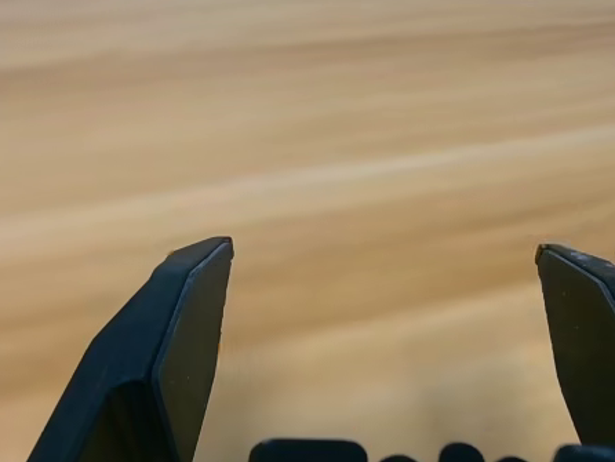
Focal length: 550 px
**Question:** What's the z-distance of pixel (424, 133) from the camera, in centimetres? A rough figure will do. Tell me briefly.
**Answer:** Approximately 30 cm.

**Question:** I'm wondering how far pixel (352, 199) is from pixel (424, 133). I need it in centimetres. A rough figure will do. Tell me briefly.
**Answer:** Approximately 7 cm.

**Question:** Let me know the depth of pixel (73, 352). I need it in centimetres. A rough figure will do. Tell me briefly.
**Answer:** Close to 21 cm.

**Question:** I wonder if pixel (425, 61) is further away from the camera than pixel (393, 444). Reply YES or NO.
**Answer:** YES

